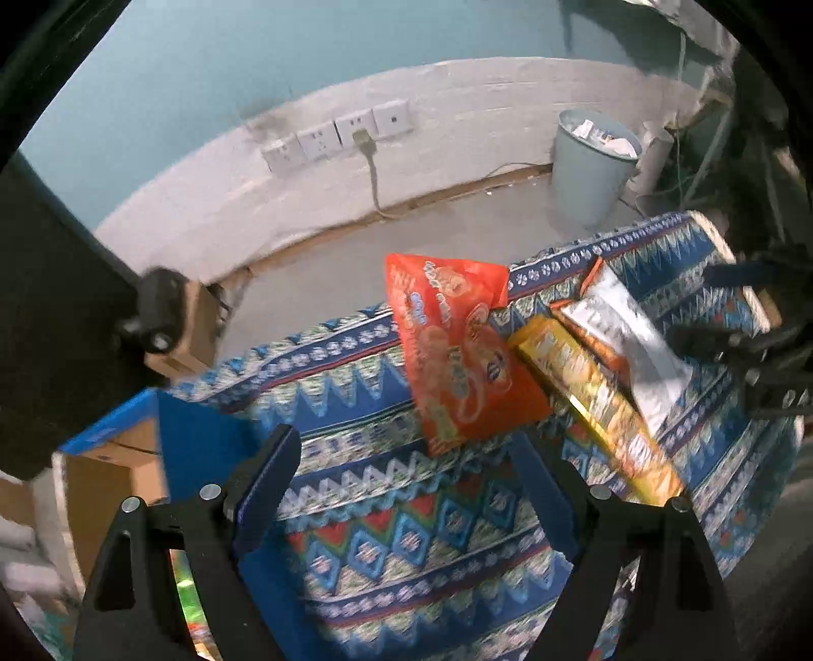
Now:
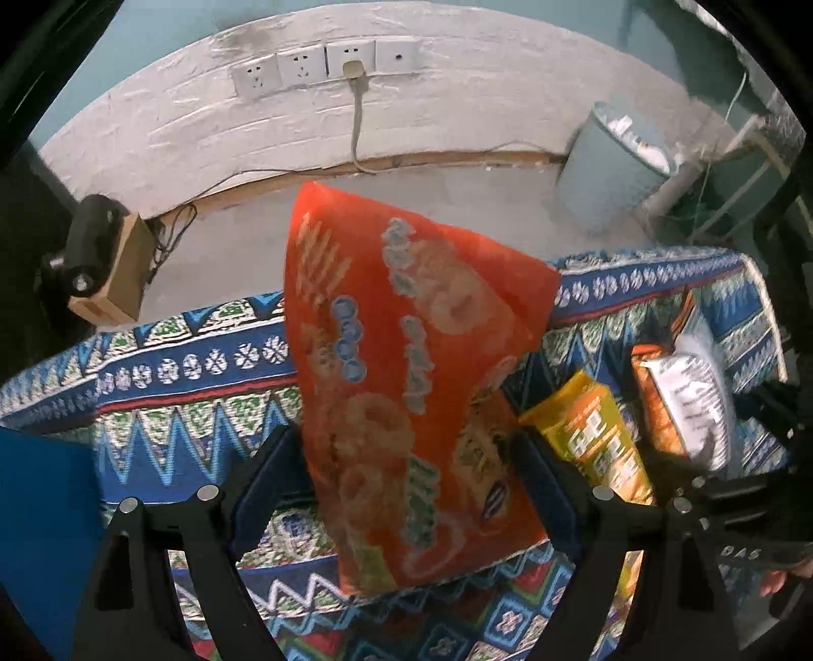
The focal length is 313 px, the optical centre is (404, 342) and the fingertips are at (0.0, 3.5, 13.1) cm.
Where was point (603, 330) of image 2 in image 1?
[554, 292]
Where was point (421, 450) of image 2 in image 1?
[452, 343]
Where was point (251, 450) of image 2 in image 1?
[373, 384]
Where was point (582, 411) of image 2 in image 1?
[541, 332]
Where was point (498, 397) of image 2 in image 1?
[490, 330]
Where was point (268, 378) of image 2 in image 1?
[380, 345]
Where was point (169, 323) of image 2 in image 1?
[314, 329]
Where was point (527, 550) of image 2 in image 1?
[539, 425]
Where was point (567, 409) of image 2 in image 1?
[532, 332]
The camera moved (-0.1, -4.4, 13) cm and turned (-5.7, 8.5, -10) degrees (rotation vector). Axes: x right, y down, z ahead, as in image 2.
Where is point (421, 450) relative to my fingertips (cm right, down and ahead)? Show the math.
In image 1: (452, 343)
Lens distortion: small
Without the rotation = (452, 343) rotated by (5.7, -8.5, 10) degrees = (407, 316)
Parallax in y = 316 − 450 = -134 px
Pixels from centre = 316 − 342 = -26 px
Depth = (focal length × move down − pixels from centre × move ahead) / parallax = (313 × (-4.4) − (-26) × 13) / (-134) = (-1377.2 − (-338)) / (-134) = -1039.2 / (-134) = 7.8 cm
Right of the camera = (x − centre x) × depth / focal length = (421 − 404) × 7.8 / 313 = 0.4 cm
Down from the camera = (y − centre y) × depth / focal length = (450 − 342) × 7.8 / 313 = 2.7 cm
Offset = (right, down, depth) − fingertips = (0.4, 2.7, 7.8) − (0.0, 3.5, 13.1) = (0.4, -0.8, -5.3) cm
Would the fingertips close on that exact spot? no
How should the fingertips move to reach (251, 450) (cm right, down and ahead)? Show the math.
In image 1: (373, 384)
Lens distortion: too large to triangulate
Estimated depth ≈ 11.5 cm
Right of the camera ≈ -6.5 cm
Down from the camera ≈ 4.5 cm
Offset = (right, down, depth) − fingertips = (-6.5, 4.5, 11.5) − (0.0, 3.5, 13.1) = (-6.5, 1.0, -1.6) cm
Would the fingertips close on that exact spot? no
